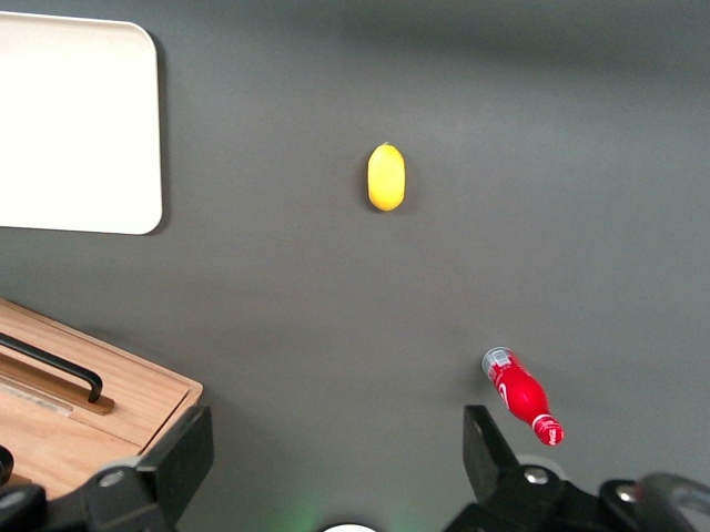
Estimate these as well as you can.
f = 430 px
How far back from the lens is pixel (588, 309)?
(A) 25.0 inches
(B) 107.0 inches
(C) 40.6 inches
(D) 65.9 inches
(A)
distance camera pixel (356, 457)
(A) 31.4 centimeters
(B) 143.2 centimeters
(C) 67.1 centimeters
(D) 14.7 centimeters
(C)
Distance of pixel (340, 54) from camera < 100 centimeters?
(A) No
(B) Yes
(B)
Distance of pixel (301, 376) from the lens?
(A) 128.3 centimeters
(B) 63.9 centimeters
(B)
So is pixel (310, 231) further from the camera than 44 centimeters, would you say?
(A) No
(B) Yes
(B)
